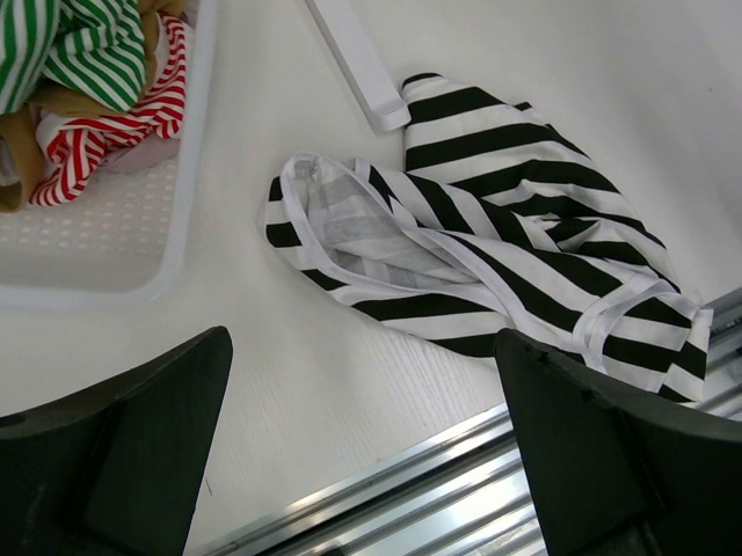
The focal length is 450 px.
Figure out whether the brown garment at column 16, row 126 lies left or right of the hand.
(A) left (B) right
A
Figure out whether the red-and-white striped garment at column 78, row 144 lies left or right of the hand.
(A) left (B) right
A
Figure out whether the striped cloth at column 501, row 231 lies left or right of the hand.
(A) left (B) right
B
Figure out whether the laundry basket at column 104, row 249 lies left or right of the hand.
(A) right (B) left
B
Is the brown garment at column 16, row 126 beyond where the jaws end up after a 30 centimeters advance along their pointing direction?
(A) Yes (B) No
B
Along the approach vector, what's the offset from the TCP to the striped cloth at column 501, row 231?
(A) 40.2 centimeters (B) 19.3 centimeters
B
